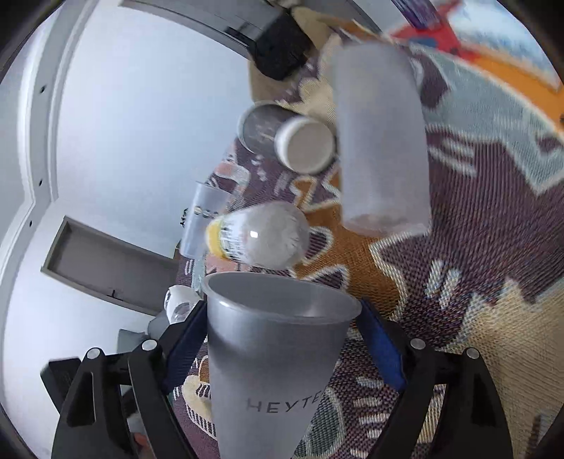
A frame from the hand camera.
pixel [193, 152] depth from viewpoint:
168 cm
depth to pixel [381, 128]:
11 cm
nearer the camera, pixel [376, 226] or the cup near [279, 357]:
the cup near [279, 357]
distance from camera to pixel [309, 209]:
23 cm
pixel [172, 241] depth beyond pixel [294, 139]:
238 cm
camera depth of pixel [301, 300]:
14 cm
